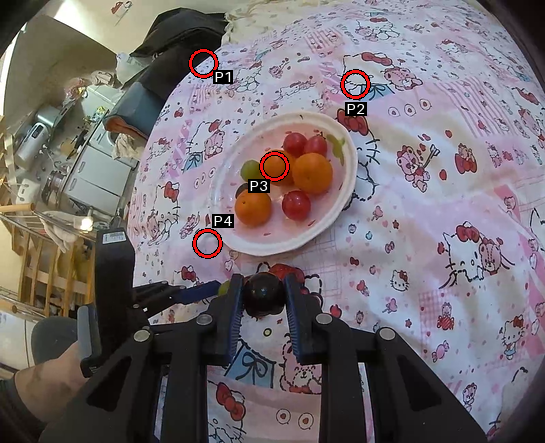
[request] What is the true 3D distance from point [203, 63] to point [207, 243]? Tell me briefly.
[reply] The distance is about 60.9 cm.
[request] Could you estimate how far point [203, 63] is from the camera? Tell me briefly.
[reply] Around 50.8 cm.
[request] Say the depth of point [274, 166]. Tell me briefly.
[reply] I'd say 22.8 cm.
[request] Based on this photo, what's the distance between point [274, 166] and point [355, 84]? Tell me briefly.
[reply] My estimate is 17.9 cm.
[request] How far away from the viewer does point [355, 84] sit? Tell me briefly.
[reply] 22.7 cm.
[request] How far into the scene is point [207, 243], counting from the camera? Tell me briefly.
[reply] 27.2 cm.
